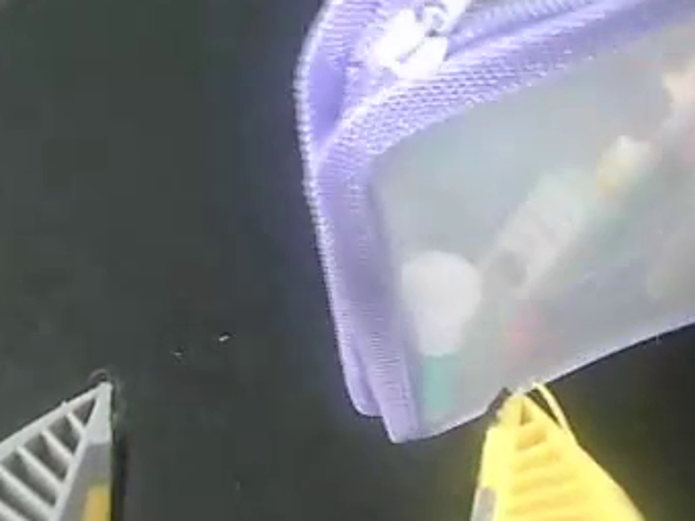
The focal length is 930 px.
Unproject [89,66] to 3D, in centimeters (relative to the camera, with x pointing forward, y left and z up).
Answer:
(46.4, 13.1, 9.9)

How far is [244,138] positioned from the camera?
1.370ft

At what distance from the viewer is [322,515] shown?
0.349 m

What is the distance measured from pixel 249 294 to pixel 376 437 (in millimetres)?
82

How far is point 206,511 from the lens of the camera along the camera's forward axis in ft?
1.192

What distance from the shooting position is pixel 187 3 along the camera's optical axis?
0.456 meters

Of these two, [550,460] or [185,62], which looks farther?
[185,62]

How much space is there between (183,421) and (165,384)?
19mm

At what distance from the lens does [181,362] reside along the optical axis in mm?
389

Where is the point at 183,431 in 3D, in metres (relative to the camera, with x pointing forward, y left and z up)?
(0.377, 0.067, -0.070)

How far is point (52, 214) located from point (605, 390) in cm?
26.1

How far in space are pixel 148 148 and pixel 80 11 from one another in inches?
4.02

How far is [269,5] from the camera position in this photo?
439 mm

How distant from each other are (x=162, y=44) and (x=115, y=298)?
0.432ft

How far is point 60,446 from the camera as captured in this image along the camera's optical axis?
114mm

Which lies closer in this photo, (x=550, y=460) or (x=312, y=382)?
(x=550, y=460)

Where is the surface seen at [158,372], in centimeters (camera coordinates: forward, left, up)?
(39.0, 8.0, -4.8)

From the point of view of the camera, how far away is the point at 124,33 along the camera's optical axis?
0.463 metres

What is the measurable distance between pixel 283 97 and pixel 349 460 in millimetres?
164

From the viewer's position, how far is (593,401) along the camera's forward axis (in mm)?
337
